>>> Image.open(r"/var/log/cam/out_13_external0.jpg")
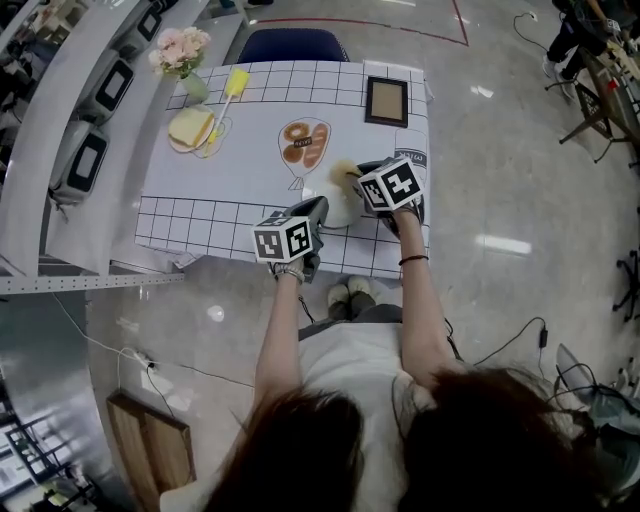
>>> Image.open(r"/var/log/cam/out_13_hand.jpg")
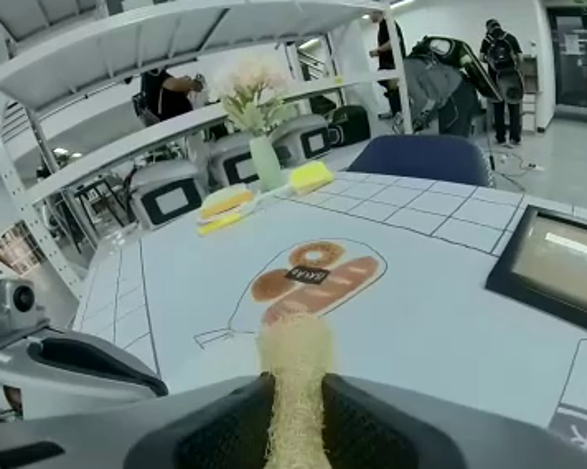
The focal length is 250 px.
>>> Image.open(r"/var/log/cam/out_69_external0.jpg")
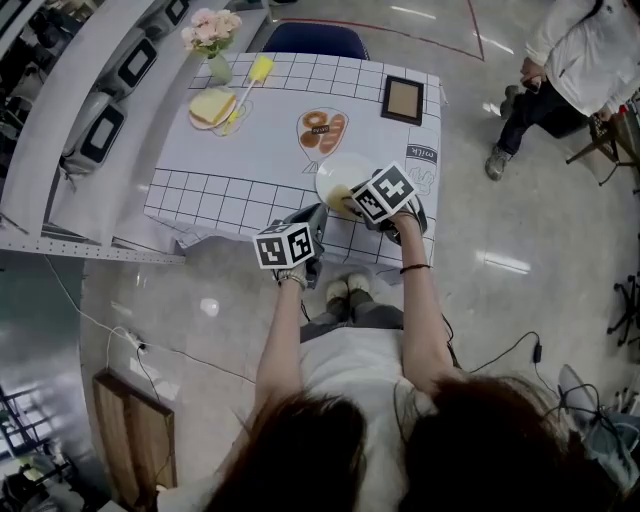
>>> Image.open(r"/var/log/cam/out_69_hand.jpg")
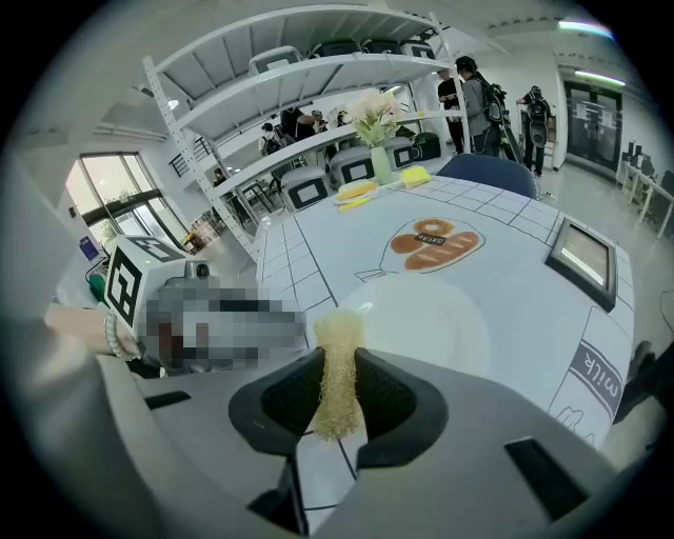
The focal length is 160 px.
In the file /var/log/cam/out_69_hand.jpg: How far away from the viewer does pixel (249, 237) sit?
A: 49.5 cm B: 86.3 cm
B: 86.3 cm
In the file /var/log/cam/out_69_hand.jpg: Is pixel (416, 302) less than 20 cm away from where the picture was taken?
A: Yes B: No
A: Yes
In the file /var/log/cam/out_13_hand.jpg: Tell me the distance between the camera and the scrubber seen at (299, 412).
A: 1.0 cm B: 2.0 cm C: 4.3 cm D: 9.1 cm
D: 9.1 cm
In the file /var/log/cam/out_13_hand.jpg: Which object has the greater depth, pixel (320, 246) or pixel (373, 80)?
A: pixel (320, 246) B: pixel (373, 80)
B: pixel (373, 80)
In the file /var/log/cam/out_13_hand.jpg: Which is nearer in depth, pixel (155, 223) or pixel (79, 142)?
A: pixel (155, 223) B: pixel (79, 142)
A: pixel (155, 223)
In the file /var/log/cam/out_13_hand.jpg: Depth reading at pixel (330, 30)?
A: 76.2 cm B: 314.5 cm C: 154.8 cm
C: 154.8 cm
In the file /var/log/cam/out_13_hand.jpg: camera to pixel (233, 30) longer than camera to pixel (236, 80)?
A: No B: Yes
B: Yes
